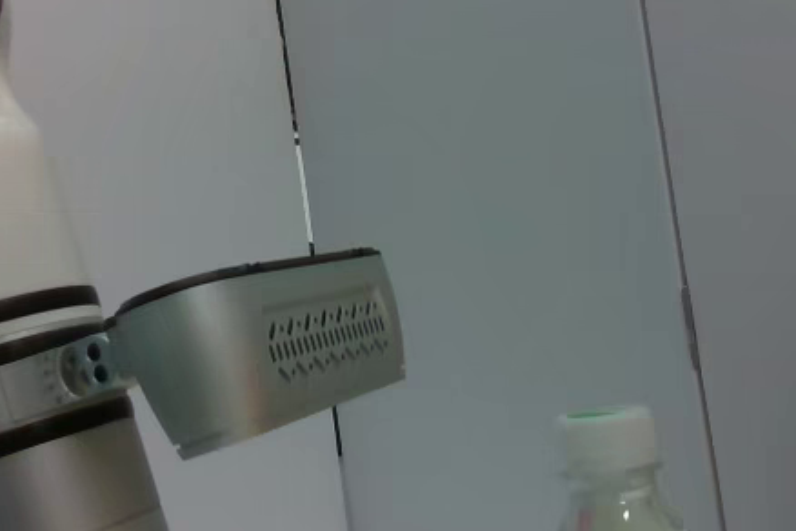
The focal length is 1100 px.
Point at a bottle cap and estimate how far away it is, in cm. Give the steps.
Location: (609, 439)
Opposite edges: (566, 447), (654, 432)
Apparent size = √((654 - 566)² + (447 - 432)²) = 89 px
Physical size ≈ 2.9 cm
Depth = focal length × physical size / apparent size = 1100 × 2.9 / 89 = 35.8 cm
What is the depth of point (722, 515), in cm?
62.9
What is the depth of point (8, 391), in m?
0.312
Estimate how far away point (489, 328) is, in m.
0.777
